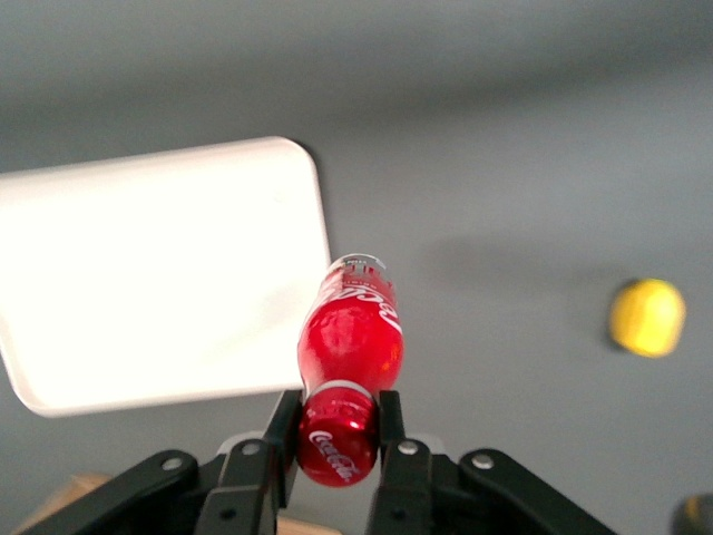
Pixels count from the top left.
Query: Where in the image can you see the bottle?
Result: x=348, y=347
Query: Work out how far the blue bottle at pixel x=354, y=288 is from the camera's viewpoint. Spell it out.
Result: not in view
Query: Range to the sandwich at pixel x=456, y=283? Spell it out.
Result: not in this picture
Query: Distance of point x=435, y=347 from camera < 80 centimetres? Answer yes or no.
Result: yes
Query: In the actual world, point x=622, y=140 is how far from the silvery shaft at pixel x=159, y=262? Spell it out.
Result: not in this picture
Query: Locate the cream tray with one point.
Result: x=157, y=280
